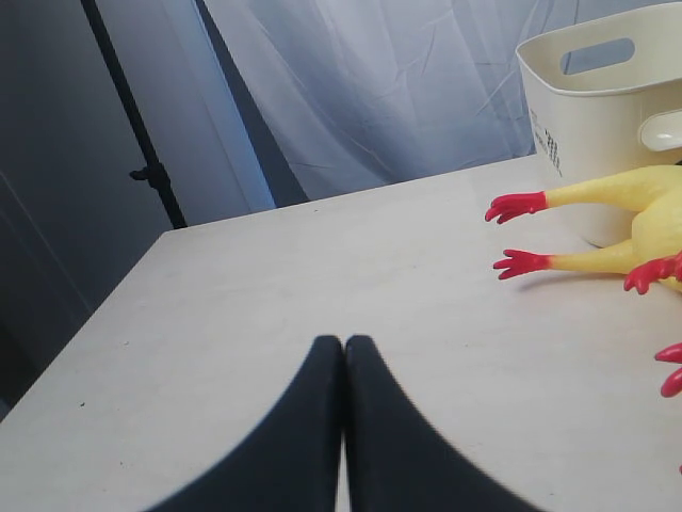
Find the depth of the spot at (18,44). 42.1 in.
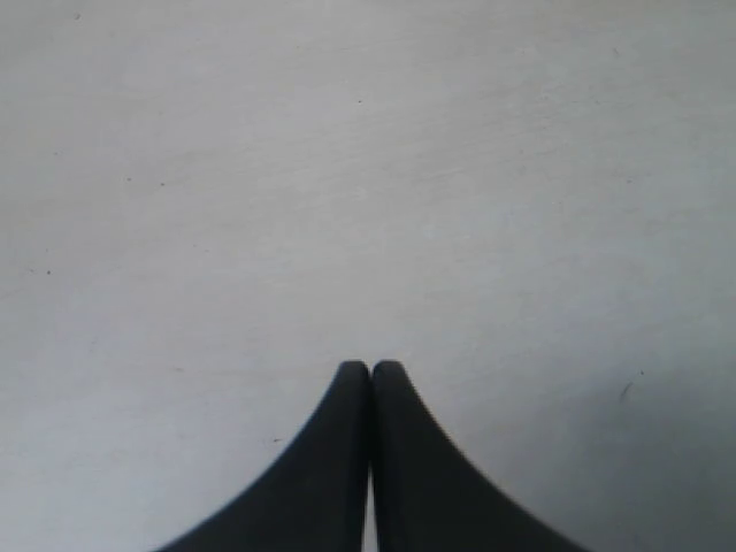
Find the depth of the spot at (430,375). 8.6 in.
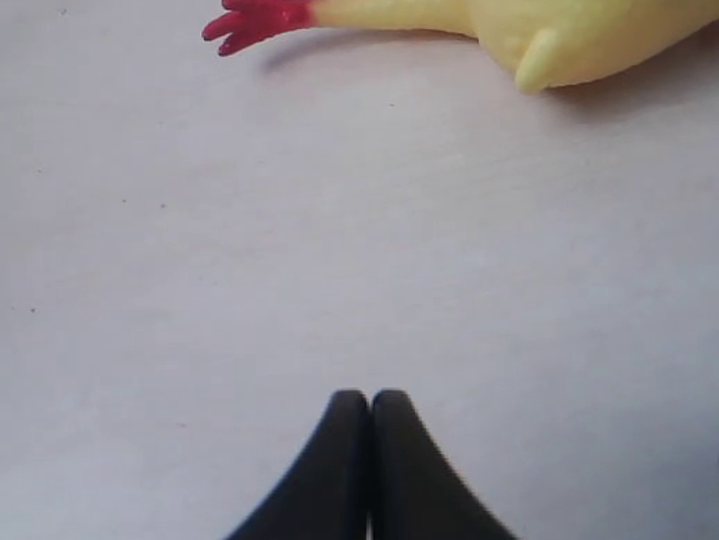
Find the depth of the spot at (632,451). 8.4 in.
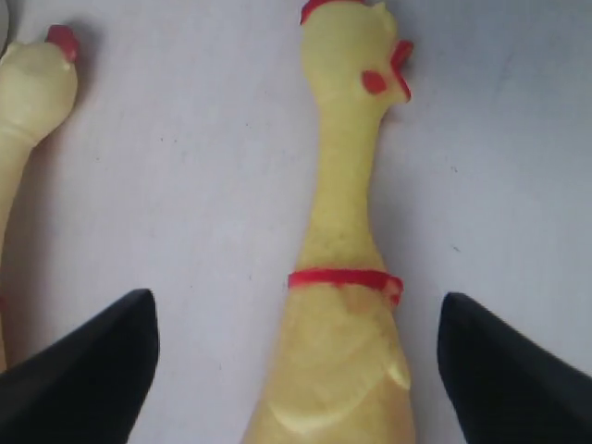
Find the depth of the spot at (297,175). 9.8 in.
